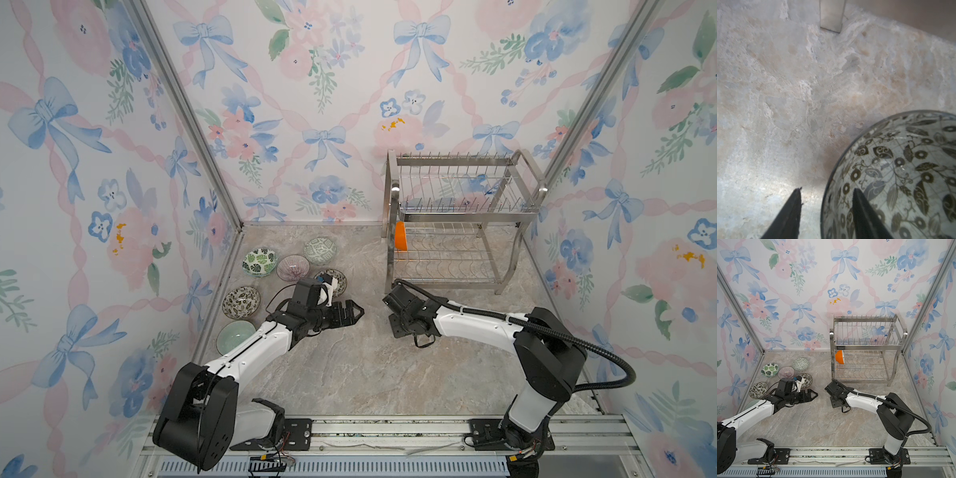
1. What is the distance between the camera and the dark-leaf bowl at (x=925, y=175)? (Unit: inches) Just the number.
4.8
2. Camera-wise, point (x=846, y=92) or point (x=829, y=200), which is closer?
point (x=829, y=200)
3. Depth estimate for point (x=934, y=99), please. (Unit: inches) Just the number.
5.6
